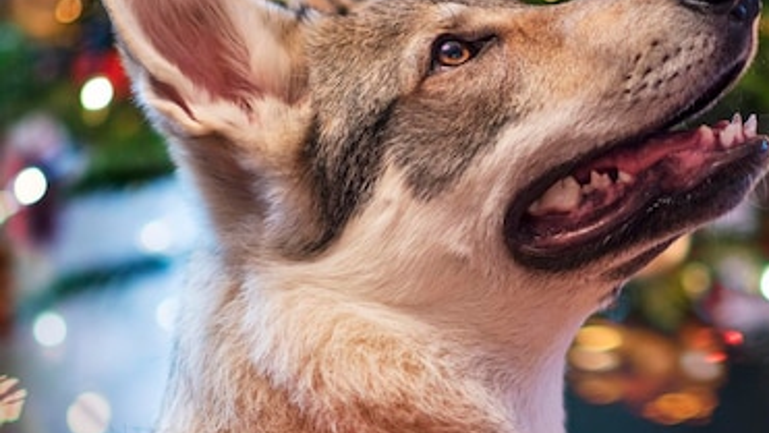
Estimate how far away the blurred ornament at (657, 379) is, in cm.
245.5
